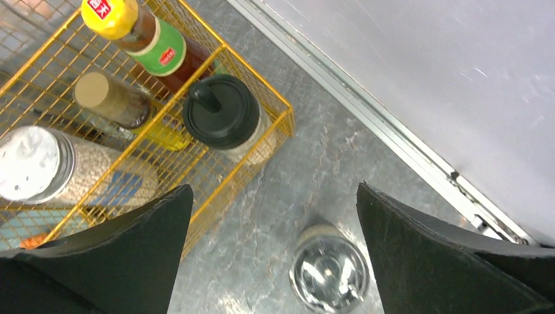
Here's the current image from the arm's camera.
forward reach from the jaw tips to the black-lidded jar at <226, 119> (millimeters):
88
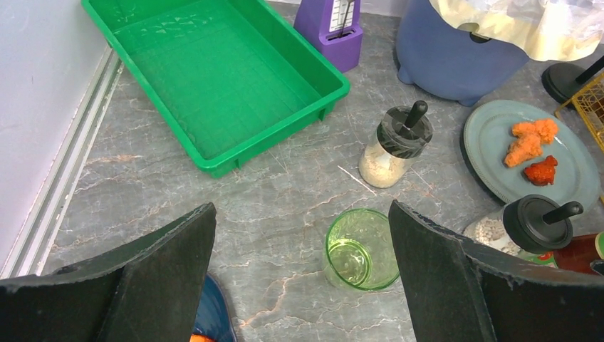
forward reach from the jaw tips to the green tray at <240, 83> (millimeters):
348
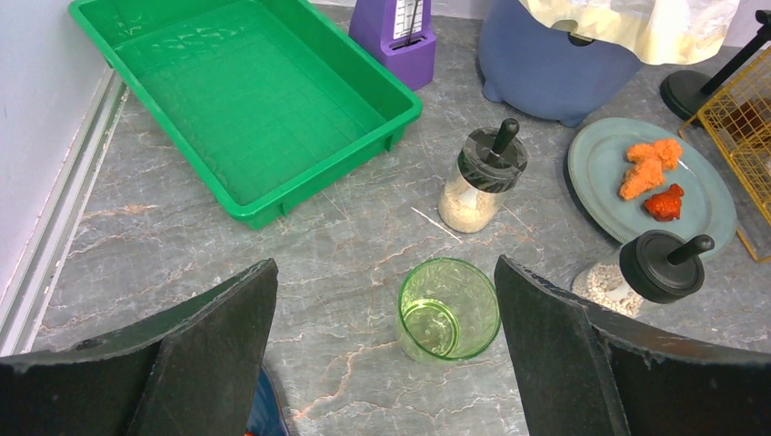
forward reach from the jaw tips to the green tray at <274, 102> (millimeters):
354
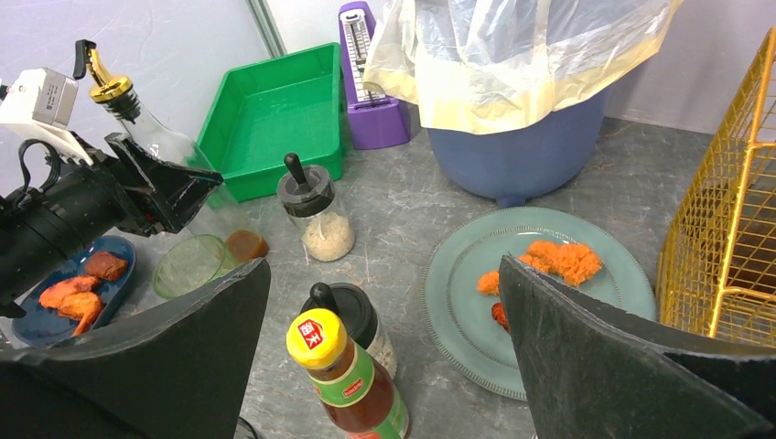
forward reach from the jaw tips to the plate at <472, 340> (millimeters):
71
